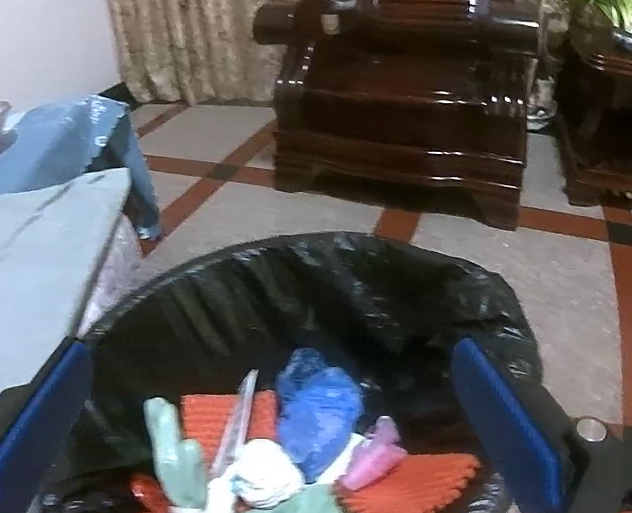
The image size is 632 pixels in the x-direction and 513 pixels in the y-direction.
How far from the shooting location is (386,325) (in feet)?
1.288

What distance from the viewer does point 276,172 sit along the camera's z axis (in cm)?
148.7

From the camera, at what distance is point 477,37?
1.421 meters

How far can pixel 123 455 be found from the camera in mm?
281

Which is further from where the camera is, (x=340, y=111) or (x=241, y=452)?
(x=340, y=111)

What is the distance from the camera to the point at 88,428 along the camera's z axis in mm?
270

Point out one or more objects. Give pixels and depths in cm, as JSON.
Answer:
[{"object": "bin", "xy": [199, 296], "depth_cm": 39.5}]

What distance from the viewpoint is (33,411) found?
7.6 centimetres

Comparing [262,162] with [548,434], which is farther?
[262,162]

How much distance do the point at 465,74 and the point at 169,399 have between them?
1.333 meters

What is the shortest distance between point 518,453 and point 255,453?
0.286 meters

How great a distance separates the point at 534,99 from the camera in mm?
1612

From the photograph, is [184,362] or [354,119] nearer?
[184,362]

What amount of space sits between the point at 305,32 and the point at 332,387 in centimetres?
115.2

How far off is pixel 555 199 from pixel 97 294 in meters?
1.367

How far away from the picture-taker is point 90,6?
6.795 ft

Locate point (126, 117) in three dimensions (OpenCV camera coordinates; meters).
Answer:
(-0.526, -0.384, 1.126)

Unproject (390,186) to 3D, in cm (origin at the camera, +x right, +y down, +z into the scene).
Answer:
(24.9, -23.0, 146.7)
